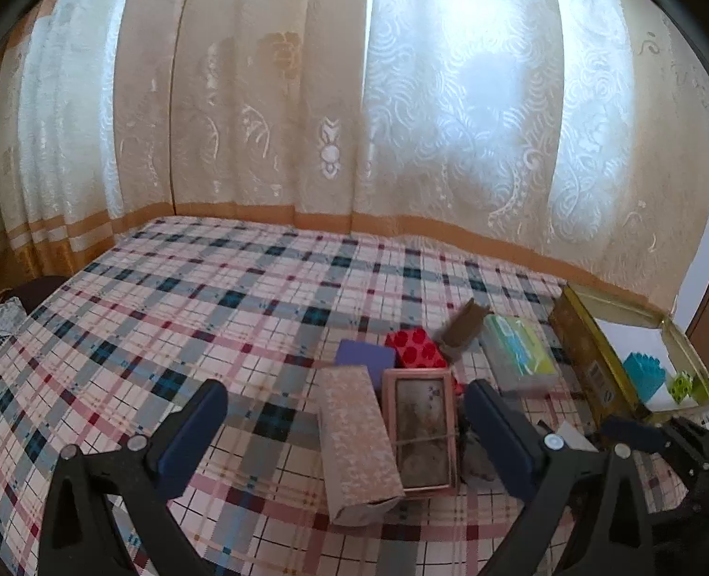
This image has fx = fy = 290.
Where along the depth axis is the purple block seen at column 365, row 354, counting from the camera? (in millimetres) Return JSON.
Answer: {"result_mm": 185}
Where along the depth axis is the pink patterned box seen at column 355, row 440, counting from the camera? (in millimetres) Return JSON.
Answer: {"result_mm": 112}
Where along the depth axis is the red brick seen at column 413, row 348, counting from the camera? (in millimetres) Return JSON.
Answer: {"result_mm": 194}
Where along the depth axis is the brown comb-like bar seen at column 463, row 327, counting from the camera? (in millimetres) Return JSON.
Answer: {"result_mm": 231}
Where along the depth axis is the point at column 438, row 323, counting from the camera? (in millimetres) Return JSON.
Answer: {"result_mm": 258}
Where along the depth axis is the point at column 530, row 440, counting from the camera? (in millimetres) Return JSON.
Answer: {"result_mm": 63}
